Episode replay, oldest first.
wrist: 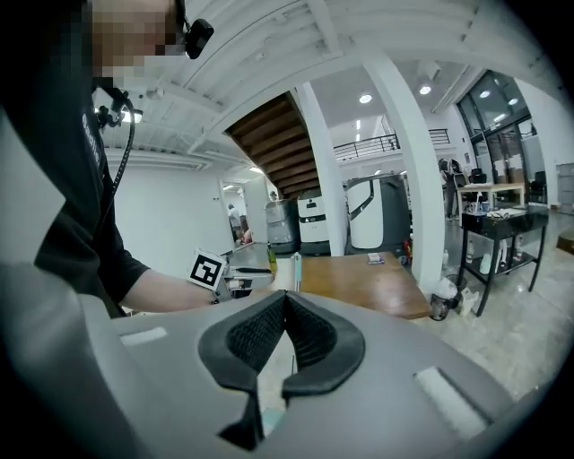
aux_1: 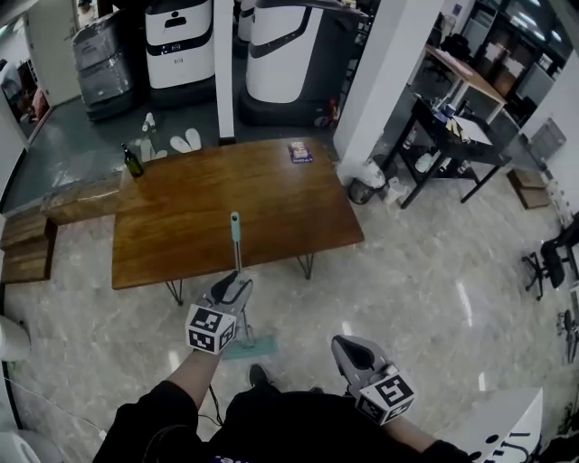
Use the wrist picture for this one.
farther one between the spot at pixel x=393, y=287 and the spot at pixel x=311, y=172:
The spot at pixel x=311, y=172
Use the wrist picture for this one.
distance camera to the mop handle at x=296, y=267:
0.49 metres
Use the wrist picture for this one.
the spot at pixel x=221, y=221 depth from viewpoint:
3.30 metres
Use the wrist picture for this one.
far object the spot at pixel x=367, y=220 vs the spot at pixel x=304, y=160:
The spot at pixel x=304, y=160
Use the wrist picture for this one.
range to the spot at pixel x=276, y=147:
2.38 metres
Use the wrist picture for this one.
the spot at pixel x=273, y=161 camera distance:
2.71 metres
